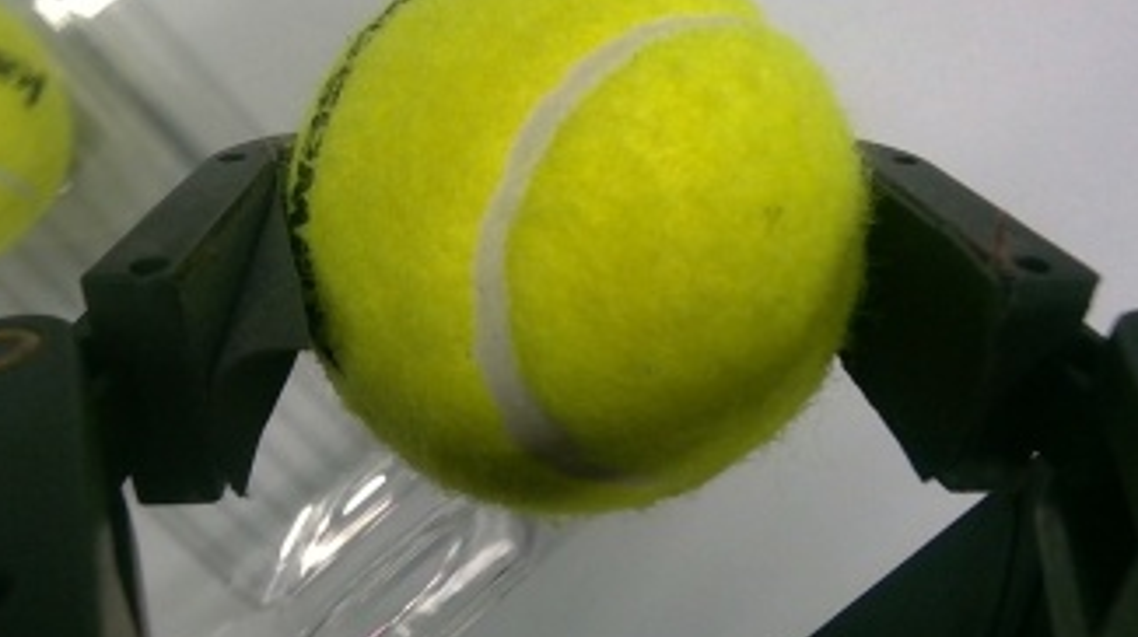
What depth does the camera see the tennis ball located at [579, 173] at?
7.5 cm

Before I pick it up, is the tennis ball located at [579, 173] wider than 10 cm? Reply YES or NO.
NO

